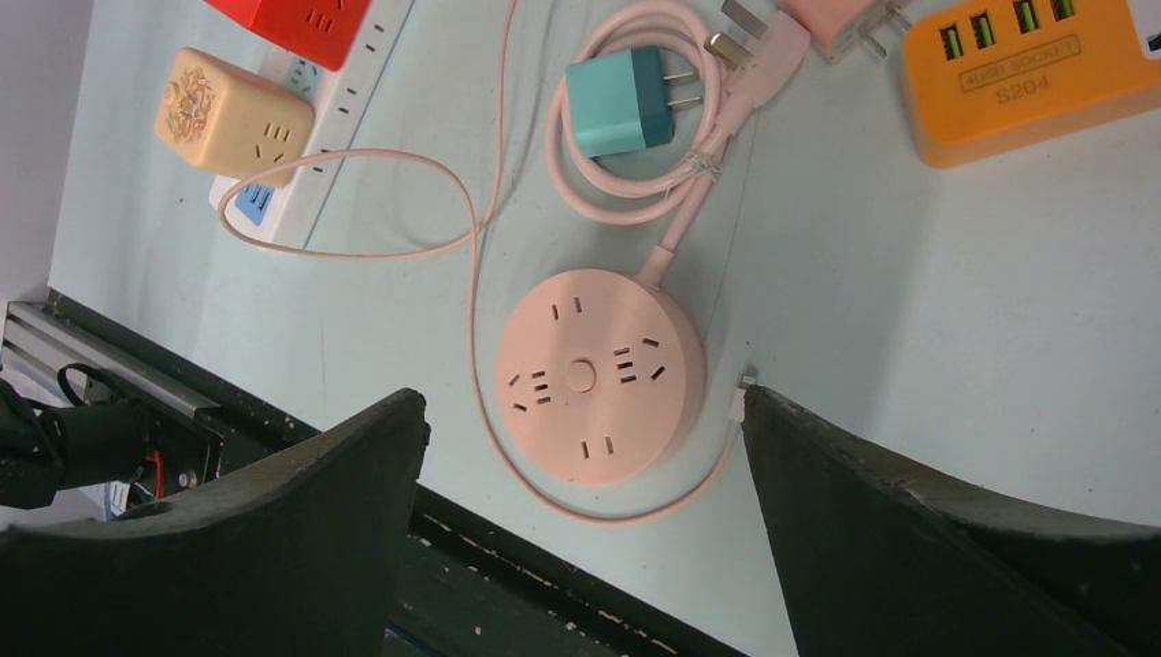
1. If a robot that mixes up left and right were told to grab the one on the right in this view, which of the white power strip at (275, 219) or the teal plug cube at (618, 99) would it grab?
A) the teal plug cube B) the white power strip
B
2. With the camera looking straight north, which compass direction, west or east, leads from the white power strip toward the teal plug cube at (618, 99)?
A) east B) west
A
